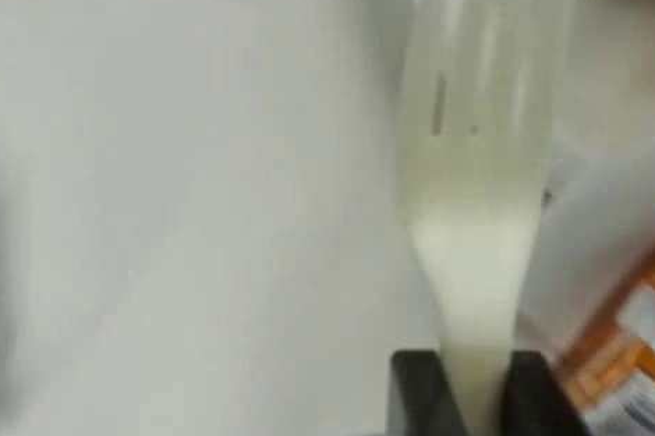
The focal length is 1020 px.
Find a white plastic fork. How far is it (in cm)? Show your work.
Position in the image: (475, 230)
Edges: (397, 175), (544, 198)
Size in pixels = √((544 - 397)² + (198 - 175)²) = 149 px
Real size ≈ 2.4 cm
Depth = focal length × real size / size in pixels = 1020 × 2.4 / 149 = 16.4 cm
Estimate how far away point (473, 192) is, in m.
0.163
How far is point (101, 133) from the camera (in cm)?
22.9
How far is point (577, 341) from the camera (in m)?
0.293
